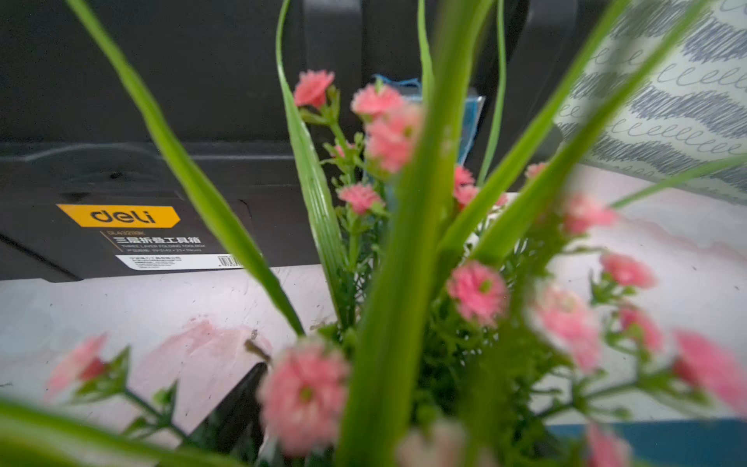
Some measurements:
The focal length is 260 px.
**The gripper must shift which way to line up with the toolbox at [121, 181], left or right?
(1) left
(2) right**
1

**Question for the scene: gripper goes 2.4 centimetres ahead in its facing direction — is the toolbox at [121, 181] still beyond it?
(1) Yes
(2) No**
1

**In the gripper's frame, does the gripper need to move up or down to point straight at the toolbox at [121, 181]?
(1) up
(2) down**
1

